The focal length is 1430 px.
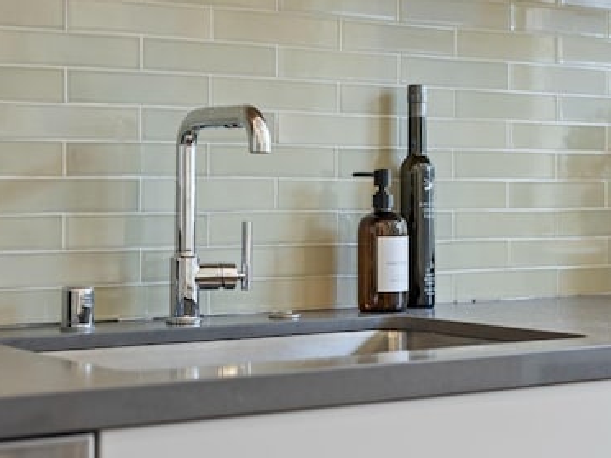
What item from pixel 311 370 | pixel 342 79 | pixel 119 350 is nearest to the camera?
pixel 311 370

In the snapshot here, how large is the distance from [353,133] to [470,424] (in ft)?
2.75

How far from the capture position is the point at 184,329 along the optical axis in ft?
6.68

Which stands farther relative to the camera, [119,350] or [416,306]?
[416,306]

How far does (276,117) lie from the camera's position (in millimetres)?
2281

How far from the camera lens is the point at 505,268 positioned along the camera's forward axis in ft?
8.35

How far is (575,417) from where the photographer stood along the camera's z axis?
1716mm

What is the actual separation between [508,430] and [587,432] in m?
0.13

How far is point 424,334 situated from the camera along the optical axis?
2.20 m

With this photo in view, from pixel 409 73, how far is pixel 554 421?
89cm

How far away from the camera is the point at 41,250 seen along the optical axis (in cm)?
206

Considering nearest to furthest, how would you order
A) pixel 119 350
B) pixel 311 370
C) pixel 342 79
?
pixel 311 370 < pixel 119 350 < pixel 342 79

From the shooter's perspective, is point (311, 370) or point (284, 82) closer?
point (311, 370)

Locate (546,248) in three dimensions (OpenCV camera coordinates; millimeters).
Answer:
(441, 36, 2601)

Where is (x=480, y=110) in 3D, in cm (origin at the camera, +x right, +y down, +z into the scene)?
(31, -21, 251)

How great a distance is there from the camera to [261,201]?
2.27 meters

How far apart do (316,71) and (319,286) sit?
1.15ft

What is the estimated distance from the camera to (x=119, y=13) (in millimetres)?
2114

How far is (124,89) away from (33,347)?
1.41 feet

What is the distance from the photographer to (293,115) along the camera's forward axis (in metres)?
2.30

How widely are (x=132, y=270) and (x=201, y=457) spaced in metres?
0.75

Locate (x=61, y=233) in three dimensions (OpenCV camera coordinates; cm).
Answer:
(-35, 1, 208)

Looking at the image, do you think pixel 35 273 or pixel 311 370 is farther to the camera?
pixel 35 273
